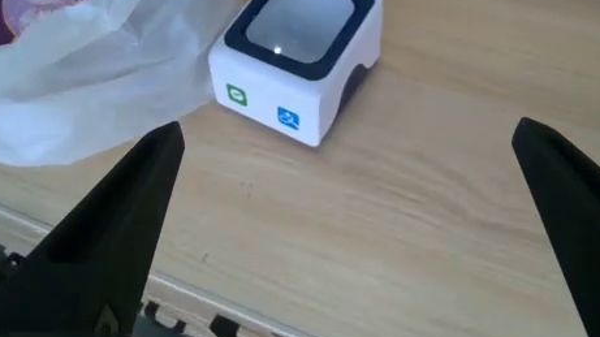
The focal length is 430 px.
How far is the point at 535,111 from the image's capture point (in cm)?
32.9

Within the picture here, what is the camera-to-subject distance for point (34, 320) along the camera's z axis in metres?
0.07

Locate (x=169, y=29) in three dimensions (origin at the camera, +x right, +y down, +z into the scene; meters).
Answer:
(-0.083, -0.089, 0.271)

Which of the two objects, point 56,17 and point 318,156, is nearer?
point 56,17

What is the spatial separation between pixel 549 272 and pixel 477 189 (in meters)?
0.07

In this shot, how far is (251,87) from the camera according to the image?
0.987ft

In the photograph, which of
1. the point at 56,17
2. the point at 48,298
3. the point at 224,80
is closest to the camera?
the point at 48,298

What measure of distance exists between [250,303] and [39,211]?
172mm

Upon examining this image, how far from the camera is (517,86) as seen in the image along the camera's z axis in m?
0.34

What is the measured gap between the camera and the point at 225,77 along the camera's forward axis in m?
0.31

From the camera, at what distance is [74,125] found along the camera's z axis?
28.5cm

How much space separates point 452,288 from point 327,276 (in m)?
0.08

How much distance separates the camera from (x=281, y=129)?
318 mm

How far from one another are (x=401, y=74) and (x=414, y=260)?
160 mm

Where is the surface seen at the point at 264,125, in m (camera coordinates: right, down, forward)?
(-0.027, -0.034, 0.331)

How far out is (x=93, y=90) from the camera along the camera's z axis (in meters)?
0.28
